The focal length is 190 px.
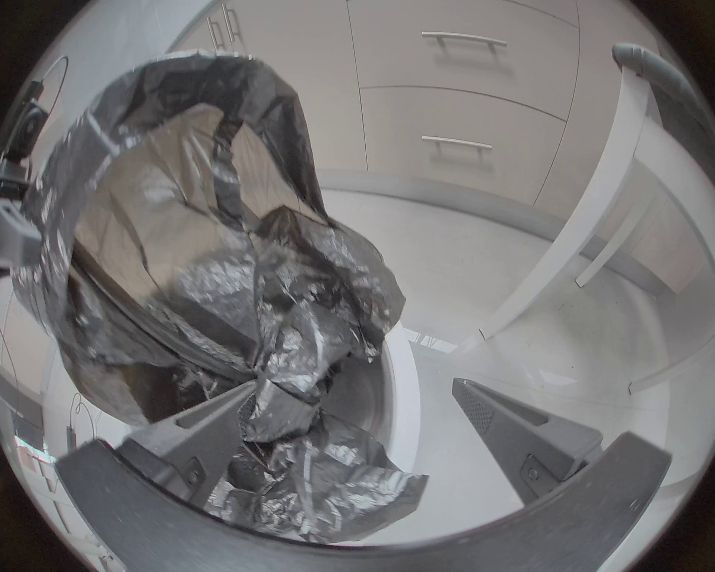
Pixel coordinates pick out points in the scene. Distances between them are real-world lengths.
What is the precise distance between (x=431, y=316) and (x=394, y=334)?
29.4cm

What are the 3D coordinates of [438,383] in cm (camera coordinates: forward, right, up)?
(29.2, 13.8, -16.5)

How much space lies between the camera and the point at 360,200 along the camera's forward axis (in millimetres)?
618

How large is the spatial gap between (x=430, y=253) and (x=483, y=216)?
0.259 meters

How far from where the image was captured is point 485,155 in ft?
1.105

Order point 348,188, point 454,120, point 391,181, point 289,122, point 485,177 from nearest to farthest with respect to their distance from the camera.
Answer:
1. point 289,122
2. point 454,120
3. point 485,177
4. point 391,181
5. point 348,188

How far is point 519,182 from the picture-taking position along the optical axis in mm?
340

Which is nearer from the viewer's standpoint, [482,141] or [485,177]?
[482,141]

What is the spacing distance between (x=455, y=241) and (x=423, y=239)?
8.7cm

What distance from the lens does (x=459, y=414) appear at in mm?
257

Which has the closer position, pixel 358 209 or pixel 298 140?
pixel 298 140

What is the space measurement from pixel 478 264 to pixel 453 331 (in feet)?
0.636

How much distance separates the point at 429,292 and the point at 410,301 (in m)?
0.047

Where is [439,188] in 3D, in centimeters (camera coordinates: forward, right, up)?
(51.4, 24.7, 29.2)

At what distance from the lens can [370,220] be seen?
0.550 metres

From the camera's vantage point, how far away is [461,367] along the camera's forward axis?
0.987 feet

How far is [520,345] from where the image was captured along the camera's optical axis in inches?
11.86

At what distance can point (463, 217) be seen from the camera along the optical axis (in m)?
0.523

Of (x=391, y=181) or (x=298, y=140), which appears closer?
(x=298, y=140)

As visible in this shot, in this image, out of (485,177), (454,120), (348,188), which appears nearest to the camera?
(454,120)

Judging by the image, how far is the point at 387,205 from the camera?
0.586 m

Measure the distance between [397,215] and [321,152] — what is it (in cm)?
30.2

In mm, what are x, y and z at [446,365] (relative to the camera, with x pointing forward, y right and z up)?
(307, 156, -140)
